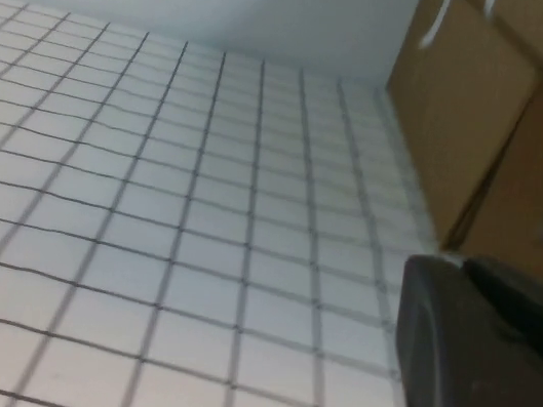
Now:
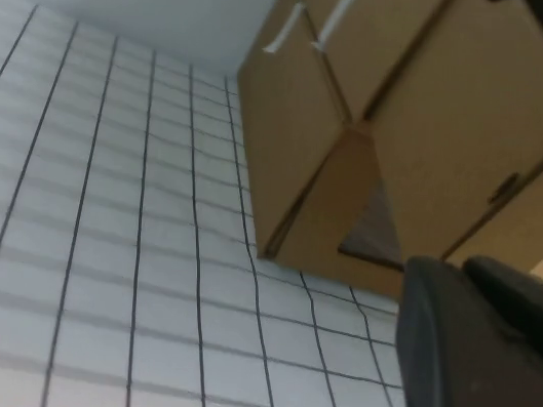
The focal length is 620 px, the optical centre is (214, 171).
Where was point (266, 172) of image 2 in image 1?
[439, 161]
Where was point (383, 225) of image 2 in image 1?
out of view
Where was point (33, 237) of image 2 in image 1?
[211, 224]
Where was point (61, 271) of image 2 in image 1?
[241, 253]
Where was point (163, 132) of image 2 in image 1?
[322, 138]
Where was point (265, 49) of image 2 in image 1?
[418, 52]
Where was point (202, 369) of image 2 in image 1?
hidden
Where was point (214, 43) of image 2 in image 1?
[361, 57]
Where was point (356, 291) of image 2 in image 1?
out of view
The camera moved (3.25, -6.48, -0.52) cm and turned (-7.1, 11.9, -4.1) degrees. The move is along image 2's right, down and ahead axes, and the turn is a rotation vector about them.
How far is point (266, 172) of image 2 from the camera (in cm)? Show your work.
In image 1: (439, 161)
Lens distortion: small
Without the rotation = (439, 161) rotated by (7.1, -11.9, 4.1) degrees = (306, 97)
Shift in y = 97 - 172 = -75 px
Pixels from centre = 97 - 171 = -74 px
Depth = (focal length * move down - pixels from centre * move ahead) / shift = (620 * (-6.48) - (-74) * (-0.52)) / (-75) = (-4017.6 - 38.48) / (-75) = -4056.08 / (-75) = 54.1 cm
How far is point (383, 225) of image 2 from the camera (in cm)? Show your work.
In image 1: out of view, so can't triangulate
Estimated depth ≈ 48.4 cm
